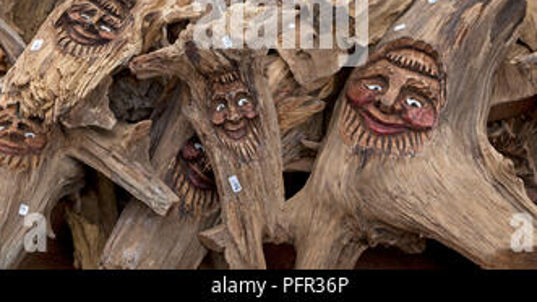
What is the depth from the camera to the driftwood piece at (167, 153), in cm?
209.0
